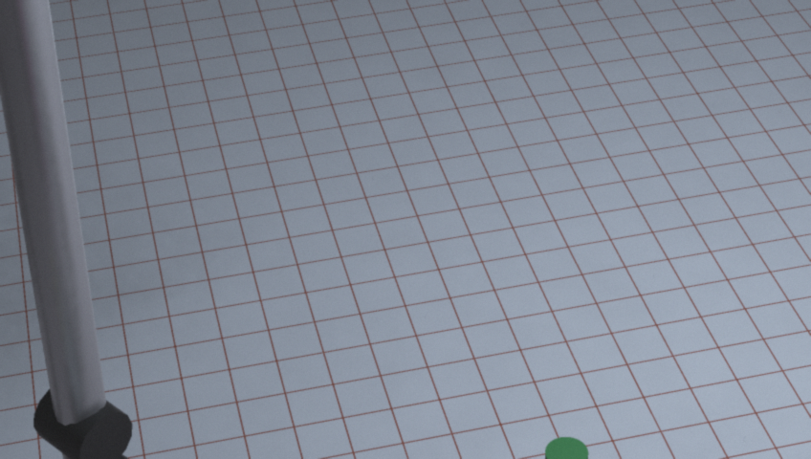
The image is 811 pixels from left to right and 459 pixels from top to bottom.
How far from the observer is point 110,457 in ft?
4.382

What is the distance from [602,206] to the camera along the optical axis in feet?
5.564

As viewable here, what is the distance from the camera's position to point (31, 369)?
153.1 cm

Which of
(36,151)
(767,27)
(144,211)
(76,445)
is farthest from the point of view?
(767,27)

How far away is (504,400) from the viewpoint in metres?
1.483

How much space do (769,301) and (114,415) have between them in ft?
2.049

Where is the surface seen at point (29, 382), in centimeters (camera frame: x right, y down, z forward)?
(-33.6, 13.6, 151.8)

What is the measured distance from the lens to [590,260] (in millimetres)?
1630

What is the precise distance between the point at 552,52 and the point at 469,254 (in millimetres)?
374

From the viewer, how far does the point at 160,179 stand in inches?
68.95

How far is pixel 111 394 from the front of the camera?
4.929 ft

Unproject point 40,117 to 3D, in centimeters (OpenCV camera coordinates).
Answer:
(-24.6, -7.6, 114.5)

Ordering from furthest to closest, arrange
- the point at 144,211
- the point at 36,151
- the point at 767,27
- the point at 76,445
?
the point at 767,27 > the point at 144,211 > the point at 76,445 > the point at 36,151

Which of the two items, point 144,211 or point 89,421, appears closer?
point 89,421

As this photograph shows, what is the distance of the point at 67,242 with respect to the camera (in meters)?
1.212

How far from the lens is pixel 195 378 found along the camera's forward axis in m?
1.516

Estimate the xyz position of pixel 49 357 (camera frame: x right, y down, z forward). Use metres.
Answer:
(-0.268, 0.096, 1.278)

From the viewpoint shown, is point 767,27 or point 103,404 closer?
point 103,404

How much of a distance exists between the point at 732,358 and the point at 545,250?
0.730 ft

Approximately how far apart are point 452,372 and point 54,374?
1.257 feet

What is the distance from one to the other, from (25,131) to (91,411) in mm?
262

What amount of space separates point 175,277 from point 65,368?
1.167ft
